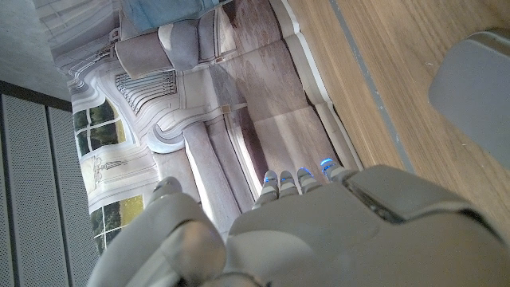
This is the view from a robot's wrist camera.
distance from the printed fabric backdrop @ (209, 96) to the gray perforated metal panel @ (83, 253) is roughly 50 inches
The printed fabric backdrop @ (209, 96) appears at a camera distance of 20 inches.
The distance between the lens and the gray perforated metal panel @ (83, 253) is 41 inches.
